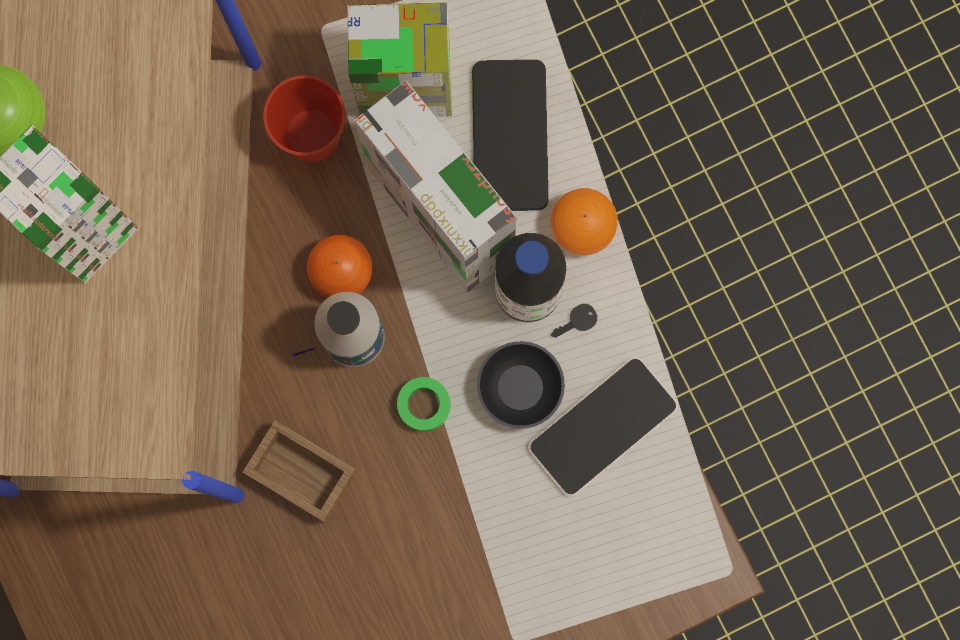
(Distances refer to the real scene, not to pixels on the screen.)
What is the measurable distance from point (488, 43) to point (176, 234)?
478 mm

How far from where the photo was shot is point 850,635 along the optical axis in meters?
2.597

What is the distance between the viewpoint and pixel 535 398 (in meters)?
2.029

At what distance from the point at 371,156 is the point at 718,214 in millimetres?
838

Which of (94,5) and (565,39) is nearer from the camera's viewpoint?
(94,5)

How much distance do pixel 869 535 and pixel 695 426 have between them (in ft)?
0.859

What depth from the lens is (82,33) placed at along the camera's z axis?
1.768 metres

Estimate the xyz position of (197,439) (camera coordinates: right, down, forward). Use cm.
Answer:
(-28.0, 11.9, 202.0)

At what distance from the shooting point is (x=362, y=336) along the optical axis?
1.920m

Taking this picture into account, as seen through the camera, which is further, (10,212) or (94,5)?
(94,5)

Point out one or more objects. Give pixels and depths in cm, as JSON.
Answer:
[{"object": "box", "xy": [400, 53], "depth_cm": 189.2}]

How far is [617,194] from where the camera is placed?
2.673 meters

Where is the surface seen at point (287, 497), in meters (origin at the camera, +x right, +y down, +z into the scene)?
(-0.188, 0.173, 1.988)

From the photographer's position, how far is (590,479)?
6.609 ft

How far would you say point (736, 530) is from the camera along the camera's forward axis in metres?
2.616

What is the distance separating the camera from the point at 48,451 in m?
1.722

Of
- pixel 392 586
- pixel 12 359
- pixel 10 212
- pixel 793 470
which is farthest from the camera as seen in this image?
pixel 793 470

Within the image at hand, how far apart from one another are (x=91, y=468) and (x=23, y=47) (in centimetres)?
37.1
